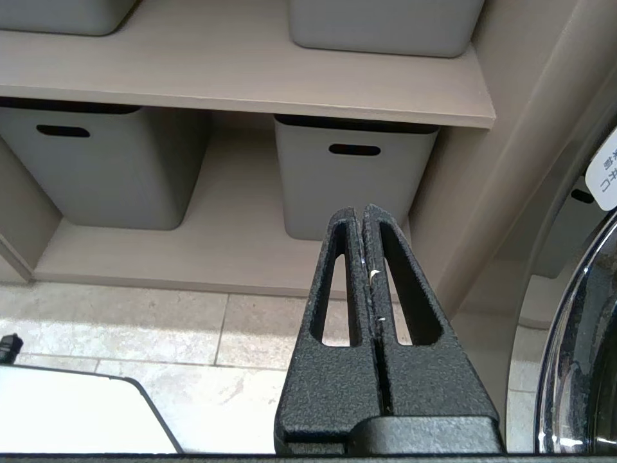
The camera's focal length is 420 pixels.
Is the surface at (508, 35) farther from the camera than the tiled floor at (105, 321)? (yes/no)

No

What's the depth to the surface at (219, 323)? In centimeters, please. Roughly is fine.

~82 cm

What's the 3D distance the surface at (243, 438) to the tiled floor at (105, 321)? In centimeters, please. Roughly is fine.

~36 cm

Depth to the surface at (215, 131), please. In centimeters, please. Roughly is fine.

~108 cm

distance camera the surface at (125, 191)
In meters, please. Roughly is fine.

~0.78 m

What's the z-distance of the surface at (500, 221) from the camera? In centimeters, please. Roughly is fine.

~55 cm

